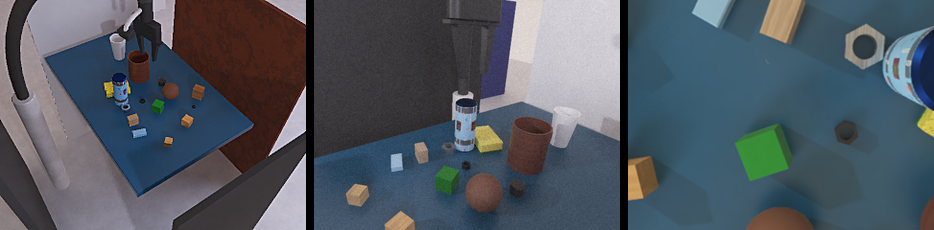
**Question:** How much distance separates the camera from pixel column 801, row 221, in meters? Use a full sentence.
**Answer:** The camera depth at pixel column 801, row 221 is 0.328 metres.

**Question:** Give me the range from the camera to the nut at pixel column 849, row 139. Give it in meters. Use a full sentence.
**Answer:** In this image, the depth of the nut at pixel column 849, row 139 is roughly 0.342 metres.

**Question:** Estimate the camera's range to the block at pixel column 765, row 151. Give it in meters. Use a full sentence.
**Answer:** The distance between the camera and the block at pixel column 765, row 151 comes out to 0.328 metres.

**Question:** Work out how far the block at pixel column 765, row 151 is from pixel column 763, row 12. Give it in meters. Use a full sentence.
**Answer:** The distance of the block at pixel column 765, row 151 from pixel column 763, row 12 is about 0.122 metres.

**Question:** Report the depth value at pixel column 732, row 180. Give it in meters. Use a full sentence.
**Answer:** The distance from the camera to pixel column 732, row 180 is 0.373 metres.

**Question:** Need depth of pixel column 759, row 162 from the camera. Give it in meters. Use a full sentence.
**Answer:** Pixel column 759, row 162 has a depth from the camera of 0.330 metres.

